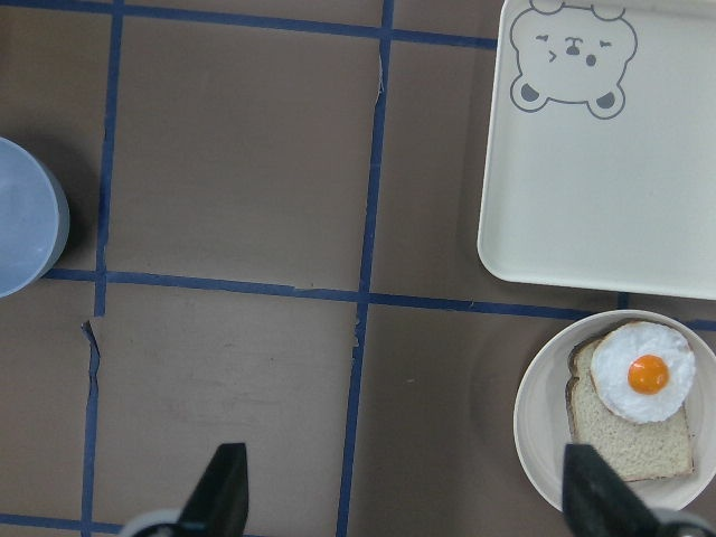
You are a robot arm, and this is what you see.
Could you tell me how far apart point (x=528, y=241) and point (x=517, y=166) really are?
[A] 4.7 inches [B] 2.7 inches
B
Estimate how far from the lens point (x=528, y=241) is.
[A] 18.8 inches [B] 10.3 inches
A
I'd like the distance from the camera to point (x=56, y=297).
[A] 8.8 inches [B] 18.7 inches [C] 40.1 inches [D] 85.7 inches
B
Work out how far point (x=401, y=64) is from the camera's viewpoint.
[A] 1.8 inches [B] 3.9 inches [C] 18.5 inches [D] 8.5 inches
C
Give the depth of point (x=517, y=166) relative to the camera.
[A] 5.9 inches [B] 10.5 inches [C] 18.6 inches
C
What is the depth value of point (x=387, y=58)?
[A] 69.6 inches [B] 135.2 inches [C] 18.4 inches [D] 35.8 inches
C
i need the depth for point (x=87, y=324)
[A] 18.8 inches [B] 37.3 inches [C] 26.5 inches
A
